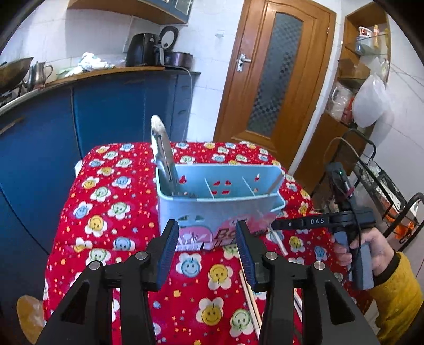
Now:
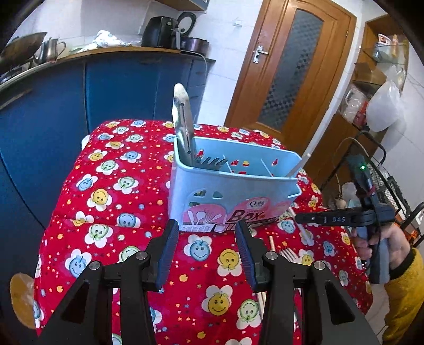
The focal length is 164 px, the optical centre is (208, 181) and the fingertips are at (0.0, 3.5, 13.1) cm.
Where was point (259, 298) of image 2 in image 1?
[250, 308]
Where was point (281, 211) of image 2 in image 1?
[267, 224]
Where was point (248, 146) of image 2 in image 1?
[228, 167]
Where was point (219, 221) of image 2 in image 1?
[206, 239]
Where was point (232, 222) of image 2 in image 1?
[218, 239]
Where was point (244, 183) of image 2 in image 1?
[225, 205]
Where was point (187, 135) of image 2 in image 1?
[167, 164]
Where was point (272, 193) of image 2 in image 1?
[253, 210]
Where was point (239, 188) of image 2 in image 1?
[220, 210]
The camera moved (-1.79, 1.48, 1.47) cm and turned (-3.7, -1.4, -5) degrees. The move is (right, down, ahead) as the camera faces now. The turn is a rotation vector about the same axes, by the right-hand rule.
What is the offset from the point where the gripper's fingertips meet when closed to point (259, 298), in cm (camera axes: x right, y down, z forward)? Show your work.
In image 1: (250, 308)
Lens distortion: too large to triangulate
Depth by eye ≈ 15.5 cm
Right of the camera ≈ 6.2 cm
Down from the camera ≈ 14.2 cm
Offset = (right, down, depth) - fingertips = (6.2, 14.2, 15.5) - (0.0, 3.5, 13.1) = (6.2, 10.7, 2.4) cm
Between the fingers? no
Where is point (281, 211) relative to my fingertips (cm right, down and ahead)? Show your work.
In image 1: (267, 224)
Lens distortion: too large to triangulate
Depth by eye ≈ 24.1 cm
Right of the camera ≈ 11.8 cm
Down from the camera ≈ 4.8 cm
Offset = (right, down, depth) - fingertips = (11.8, 4.8, 24.1) - (0.0, 3.5, 13.1) = (11.8, 1.3, 11.0) cm
Between the fingers? no
